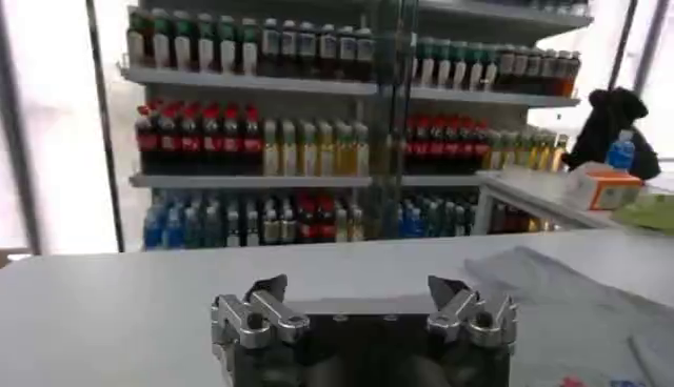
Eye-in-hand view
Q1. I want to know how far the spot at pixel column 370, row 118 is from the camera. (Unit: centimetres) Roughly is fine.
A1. 142

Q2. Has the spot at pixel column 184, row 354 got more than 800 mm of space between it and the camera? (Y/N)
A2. N.

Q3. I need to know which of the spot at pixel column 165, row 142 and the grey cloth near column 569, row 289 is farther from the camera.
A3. spot at pixel column 165, row 142

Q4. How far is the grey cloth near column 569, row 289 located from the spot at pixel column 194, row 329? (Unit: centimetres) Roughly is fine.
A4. 53

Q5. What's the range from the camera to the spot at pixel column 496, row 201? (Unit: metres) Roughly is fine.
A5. 1.60

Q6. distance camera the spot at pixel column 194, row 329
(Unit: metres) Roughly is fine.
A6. 0.39

